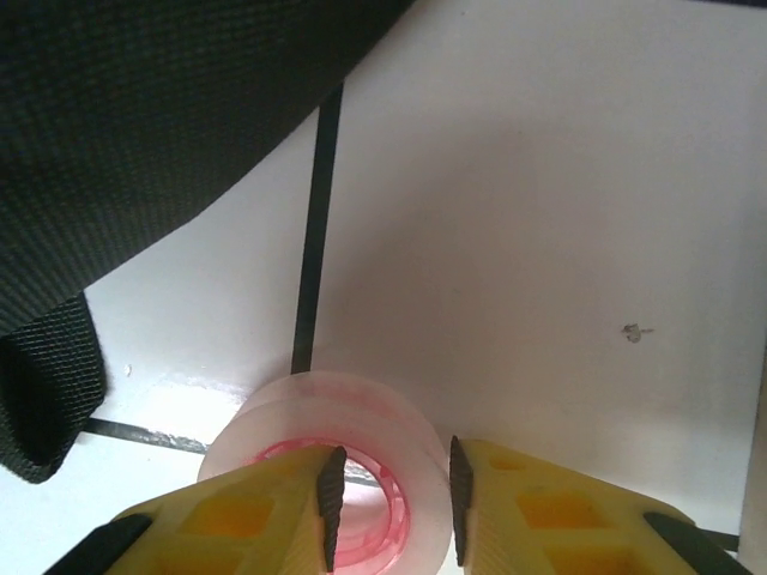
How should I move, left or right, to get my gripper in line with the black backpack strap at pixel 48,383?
left

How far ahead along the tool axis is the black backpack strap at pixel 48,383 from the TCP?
14 mm

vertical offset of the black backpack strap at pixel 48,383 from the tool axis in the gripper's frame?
up 9 mm

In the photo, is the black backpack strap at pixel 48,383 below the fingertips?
no

